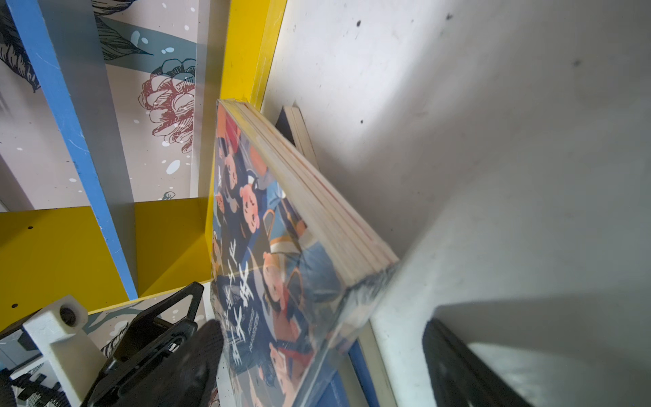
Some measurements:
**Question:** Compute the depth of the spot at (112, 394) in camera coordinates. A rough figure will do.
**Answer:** 18 cm.

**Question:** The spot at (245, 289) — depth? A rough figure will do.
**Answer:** 16 cm.

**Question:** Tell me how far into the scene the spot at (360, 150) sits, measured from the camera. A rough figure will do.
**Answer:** 12 cm.

